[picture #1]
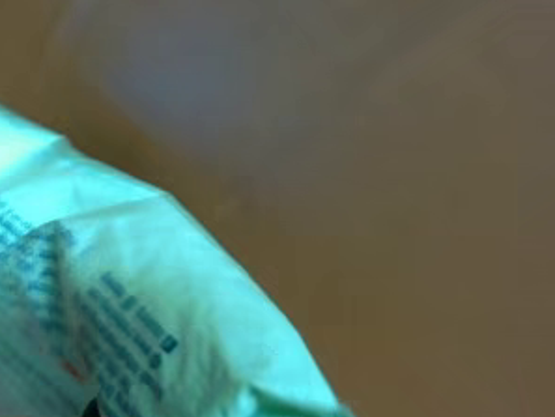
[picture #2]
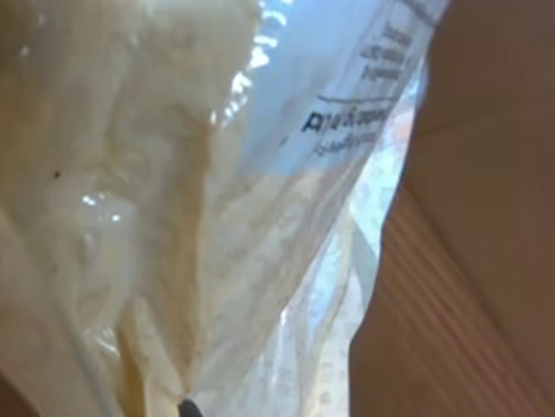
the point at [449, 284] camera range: 0.390 m.
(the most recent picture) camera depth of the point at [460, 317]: 0.392 m.
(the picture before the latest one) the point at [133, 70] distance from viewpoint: 0.352 m.
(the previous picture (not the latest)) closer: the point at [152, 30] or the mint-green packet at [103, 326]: The mint-green packet at [103, 326].
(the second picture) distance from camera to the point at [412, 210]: 0.380 m.
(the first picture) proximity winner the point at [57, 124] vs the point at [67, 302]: The point at [67, 302].
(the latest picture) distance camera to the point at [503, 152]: 0.349 m.
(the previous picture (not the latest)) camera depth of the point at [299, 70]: 0.324 m.
